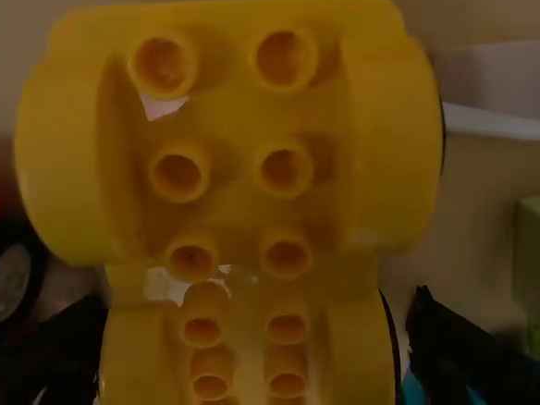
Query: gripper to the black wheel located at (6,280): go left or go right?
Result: Left.
